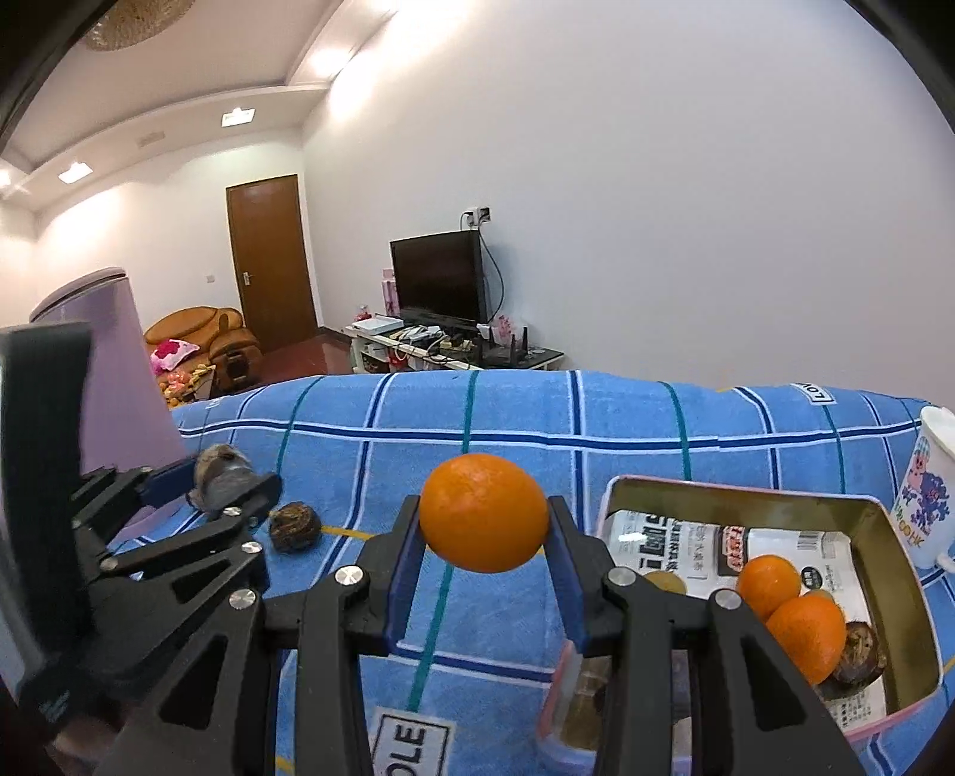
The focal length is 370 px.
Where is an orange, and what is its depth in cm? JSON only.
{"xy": [482, 510], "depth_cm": 9.5}
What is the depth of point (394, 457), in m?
0.262
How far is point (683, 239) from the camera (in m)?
0.973
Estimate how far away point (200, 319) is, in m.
2.830
